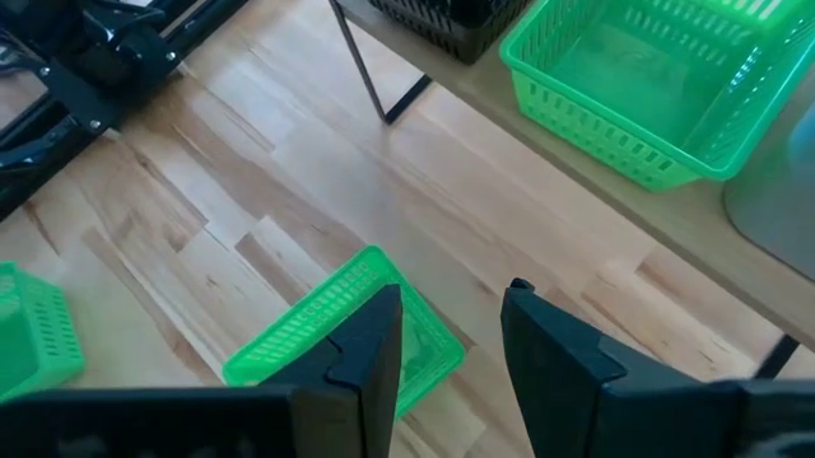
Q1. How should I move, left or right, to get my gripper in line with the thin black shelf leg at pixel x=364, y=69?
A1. left

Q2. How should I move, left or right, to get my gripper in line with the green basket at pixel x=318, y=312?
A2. left

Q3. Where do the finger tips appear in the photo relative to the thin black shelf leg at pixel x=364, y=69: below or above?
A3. below

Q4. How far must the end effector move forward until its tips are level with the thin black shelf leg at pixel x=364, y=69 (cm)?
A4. 29.6 cm

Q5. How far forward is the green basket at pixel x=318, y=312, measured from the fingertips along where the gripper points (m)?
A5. 0.203 m

